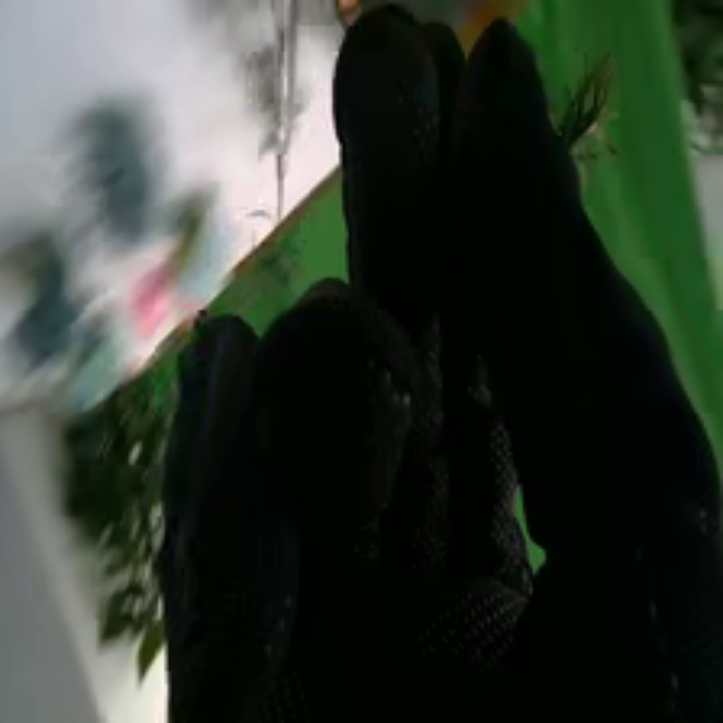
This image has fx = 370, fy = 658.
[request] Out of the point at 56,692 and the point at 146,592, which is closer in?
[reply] point at 56,692
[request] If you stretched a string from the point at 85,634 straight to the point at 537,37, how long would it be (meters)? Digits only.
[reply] 3.18
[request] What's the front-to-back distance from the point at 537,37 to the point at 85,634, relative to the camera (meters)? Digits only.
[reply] 1.19
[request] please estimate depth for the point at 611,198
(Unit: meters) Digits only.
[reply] 1.23
